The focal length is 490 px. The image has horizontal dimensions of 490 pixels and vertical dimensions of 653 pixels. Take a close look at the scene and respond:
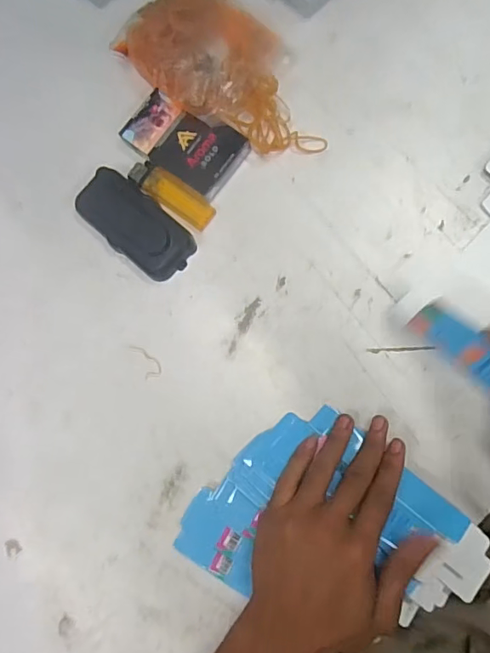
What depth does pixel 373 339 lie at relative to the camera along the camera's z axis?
38.8 centimetres

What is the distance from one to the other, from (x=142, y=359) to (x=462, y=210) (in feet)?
0.943

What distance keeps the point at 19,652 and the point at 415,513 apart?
33.0cm

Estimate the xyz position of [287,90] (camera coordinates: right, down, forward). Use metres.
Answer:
(0.036, -0.203, 0.419)

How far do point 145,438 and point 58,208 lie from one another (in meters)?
0.215

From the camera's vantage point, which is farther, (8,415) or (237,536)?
(8,415)

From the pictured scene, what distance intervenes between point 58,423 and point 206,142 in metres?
0.265

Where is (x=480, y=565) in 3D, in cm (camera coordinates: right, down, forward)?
(16.1, 16.4, 33.4)

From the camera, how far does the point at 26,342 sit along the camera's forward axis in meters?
0.415

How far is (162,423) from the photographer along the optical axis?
0.402 metres

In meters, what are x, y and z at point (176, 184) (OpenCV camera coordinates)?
(-0.058, -0.120, 0.411)

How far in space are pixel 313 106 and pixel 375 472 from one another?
0.994ft

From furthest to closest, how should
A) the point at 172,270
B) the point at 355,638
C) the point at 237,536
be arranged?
the point at 172,270
the point at 237,536
the point at 355,638

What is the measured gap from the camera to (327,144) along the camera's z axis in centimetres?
41.2

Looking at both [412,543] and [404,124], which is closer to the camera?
[412,543]

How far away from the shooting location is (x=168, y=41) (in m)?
0.403

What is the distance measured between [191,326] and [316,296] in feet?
0.350

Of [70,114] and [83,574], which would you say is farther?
[70,114]

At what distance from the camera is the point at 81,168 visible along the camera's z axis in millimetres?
432

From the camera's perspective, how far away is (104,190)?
1.336ft

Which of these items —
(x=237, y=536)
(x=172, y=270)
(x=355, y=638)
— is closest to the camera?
(x=355, y=638)

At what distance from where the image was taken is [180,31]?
0.405m

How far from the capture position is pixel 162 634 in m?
0.378
